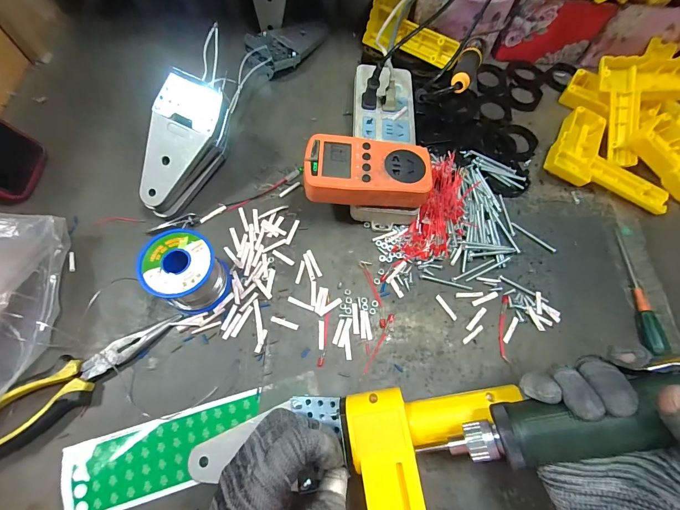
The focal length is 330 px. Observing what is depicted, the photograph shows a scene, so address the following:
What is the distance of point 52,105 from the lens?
454 millimetres

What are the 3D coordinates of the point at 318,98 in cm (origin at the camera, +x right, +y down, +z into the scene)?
(-3.1, -22.2, 47.4)

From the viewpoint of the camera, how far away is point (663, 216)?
41.0 cm

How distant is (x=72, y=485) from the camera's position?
0.916 feet

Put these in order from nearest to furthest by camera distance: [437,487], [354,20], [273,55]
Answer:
[437,487], [273,55], [354,20]

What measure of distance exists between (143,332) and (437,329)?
298 millimetres

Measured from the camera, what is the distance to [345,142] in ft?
1.139

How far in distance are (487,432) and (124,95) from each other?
59.0 centimetres

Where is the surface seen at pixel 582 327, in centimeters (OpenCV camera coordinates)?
(25.6, 7.7, 35.1)

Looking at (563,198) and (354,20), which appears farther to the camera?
(354,20)

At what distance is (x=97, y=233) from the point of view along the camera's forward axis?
377 millimetres

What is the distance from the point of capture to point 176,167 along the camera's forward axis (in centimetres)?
35.5

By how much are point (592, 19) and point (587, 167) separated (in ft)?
0.725

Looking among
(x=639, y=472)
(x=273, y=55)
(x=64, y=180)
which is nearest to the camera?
(x=639, y=472)

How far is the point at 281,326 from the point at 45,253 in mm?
248

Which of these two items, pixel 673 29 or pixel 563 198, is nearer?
pixel 563 198

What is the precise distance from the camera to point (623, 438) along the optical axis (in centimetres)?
20.8

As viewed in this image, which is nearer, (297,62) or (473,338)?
(473,338)

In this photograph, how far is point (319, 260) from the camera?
37.1 cm

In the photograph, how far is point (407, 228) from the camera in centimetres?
38.2

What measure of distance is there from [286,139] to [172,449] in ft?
1.196

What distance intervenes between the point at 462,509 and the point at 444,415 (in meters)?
0.091

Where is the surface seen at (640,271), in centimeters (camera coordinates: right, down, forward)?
(34.6, 1.9, 38.3)
